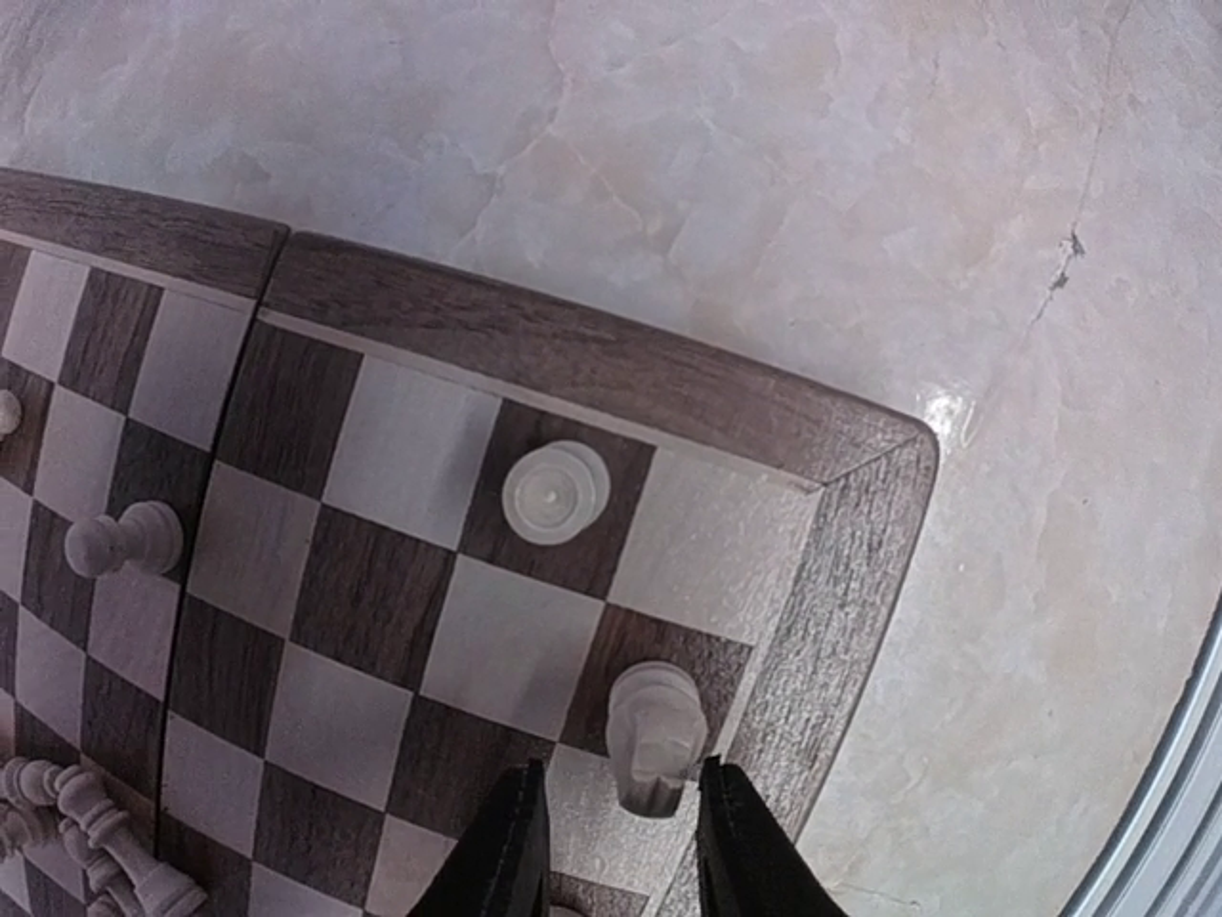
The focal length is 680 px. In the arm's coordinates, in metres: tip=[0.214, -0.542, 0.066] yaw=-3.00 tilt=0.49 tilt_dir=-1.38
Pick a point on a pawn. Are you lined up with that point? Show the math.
Pawn: at (146, 535)
Going straight down, the gripper lands at: (621, 793)
Offset right in the image ≈ -0.098 m
Offset up in the image ≈ 0.038 m
Image right, in the arm's axes = (cos(yaw), sin(yaw)) = (cos(-3.00), sin(-3.00)) = (-0.990, -0.141)
Image up, in the arm's axes = (-sin(yaw), cos(yaw)) = (0.141, -0.990)
Move = offset right · image right + offset up · image up = -0.098 · (-0.990, -0.141) + 0.038 · (0.141, -0.990) = (0.102, -0.024) m
Goal = tip + move = (0.214, -0.542) + (0.102, -0.024) = (0.316, -0.566) m
Distance to move = √(0.102² + (-0.024)²) = 0.105 m
Lined up (within 0.02 m)? 0.105 ≥ 0.02, so no
